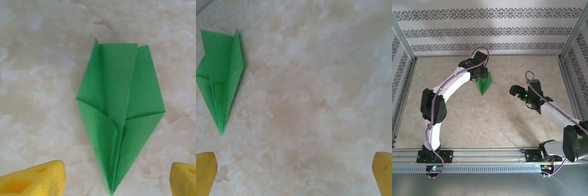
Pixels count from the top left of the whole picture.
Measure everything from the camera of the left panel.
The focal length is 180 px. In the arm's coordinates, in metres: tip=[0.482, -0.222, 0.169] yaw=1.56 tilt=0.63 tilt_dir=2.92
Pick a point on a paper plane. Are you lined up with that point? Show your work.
Paper plane: pixel (119, 108)
Spot straight below the gripper: (102, 149)
Error right in the picture ≈ 0.020 m
Error up in the picture ≈ 0.050 m
Picture right, in the arm's axes = (cos(yaw), sin(yaw)) = (cos(1.56), sin(1.56)) = (0.011, 1.000)
Picture up, in the arm's axes = (-sin(yaw), cos(yaw)) = (-1.000, 0.011)
Move = error right × picture right + error up × picture up = 0.020 × (0.011, 1.000) + 0.050 × (-1.000, 0.011) = (-0.050, 0.021) m
Target = tip + move = (0.482, -0.222) + (-0.050, 0.021) = (0.432, -0.201) m
Length of the move = √((-0.050)² + 0.021²) = 0.054 m
Lined up (within 0.02 m)? 0.054 ≥ 0.02, so no
